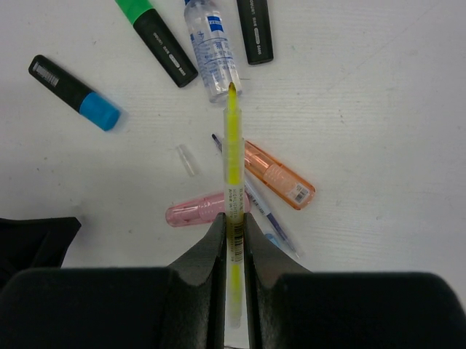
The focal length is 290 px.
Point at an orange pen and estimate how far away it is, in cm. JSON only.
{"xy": [287, 185], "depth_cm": 26.1}
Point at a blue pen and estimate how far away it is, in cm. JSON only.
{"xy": [259, 201], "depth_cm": 27.4}
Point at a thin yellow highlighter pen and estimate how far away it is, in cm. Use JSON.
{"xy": [234, 142], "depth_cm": 12.5}
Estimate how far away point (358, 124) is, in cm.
26.1
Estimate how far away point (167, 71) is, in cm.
27.3
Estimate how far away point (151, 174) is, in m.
0.292
